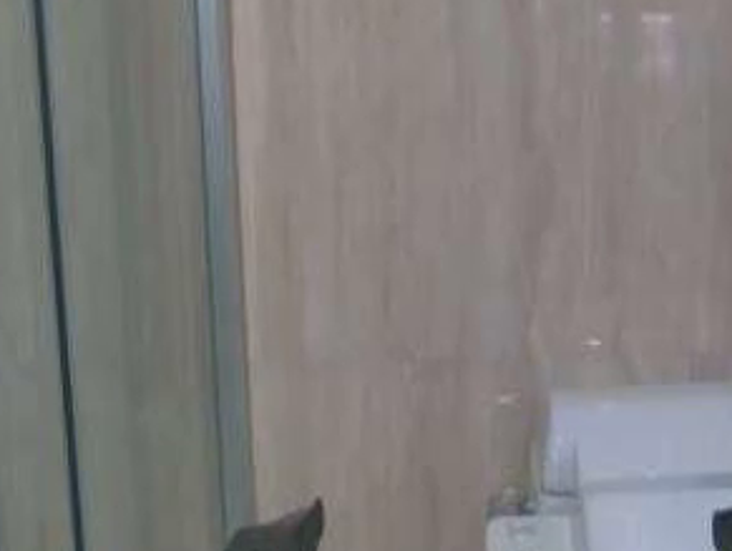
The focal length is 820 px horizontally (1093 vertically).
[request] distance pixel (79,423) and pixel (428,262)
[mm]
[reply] 462
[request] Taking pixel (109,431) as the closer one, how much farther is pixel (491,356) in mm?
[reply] 231
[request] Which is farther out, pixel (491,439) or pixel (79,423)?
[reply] pixel (491,439)
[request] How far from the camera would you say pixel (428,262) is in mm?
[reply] 1060
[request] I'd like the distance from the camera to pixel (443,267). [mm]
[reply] 1058
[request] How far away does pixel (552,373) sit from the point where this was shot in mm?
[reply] 1059
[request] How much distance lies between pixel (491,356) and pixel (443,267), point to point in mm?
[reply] 108
